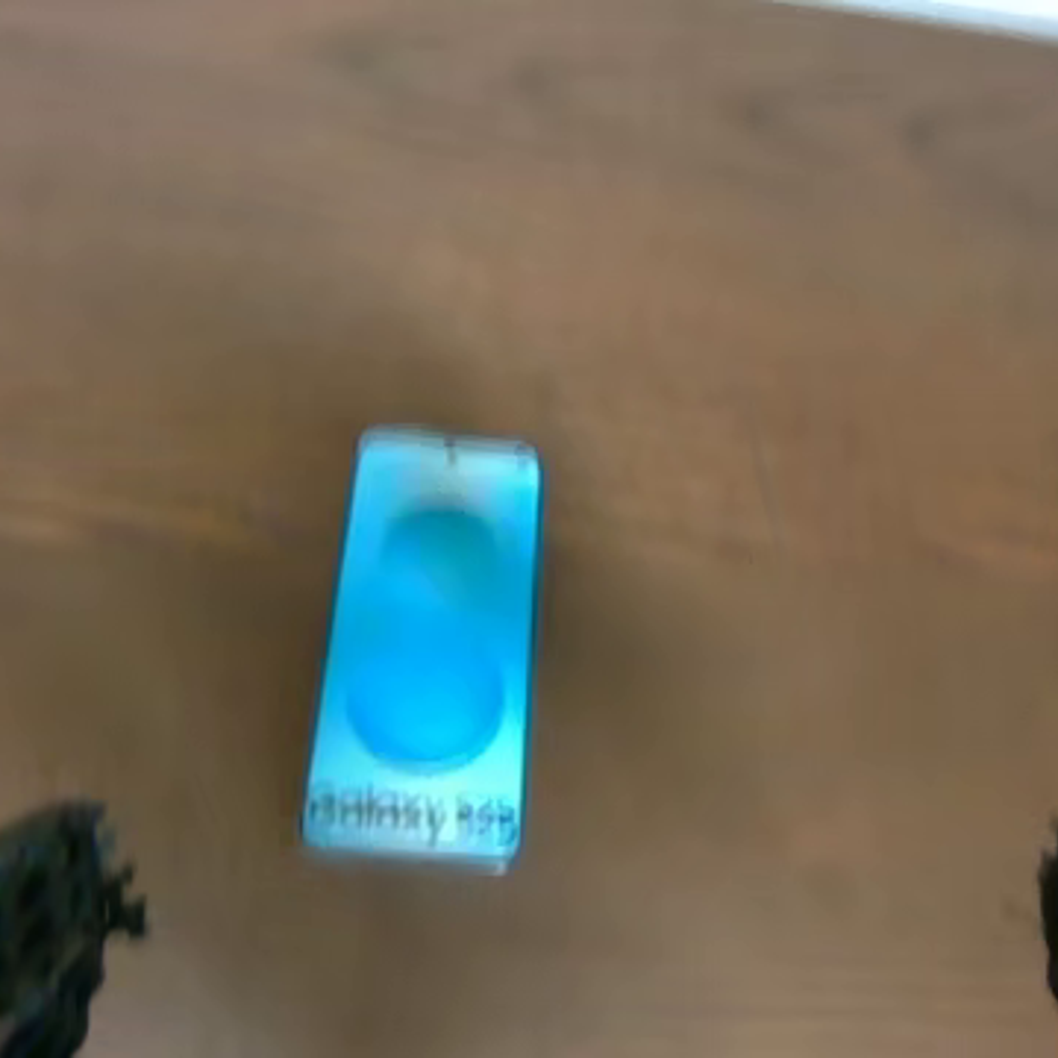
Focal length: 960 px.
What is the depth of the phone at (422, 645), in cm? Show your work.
True size ~ 6.6 cm
Endpoints: (331, 635), (533, 657)
Size in pixels = sqrt((533 - 331)**2 + (657 - 635)**2) = 203 px
Depth = focal length * true size / size in pixels = 960 * 6.6 / 203 = 31.2 cm
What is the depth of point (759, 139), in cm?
46.7
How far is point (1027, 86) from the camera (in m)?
0.53
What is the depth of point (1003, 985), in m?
0.31
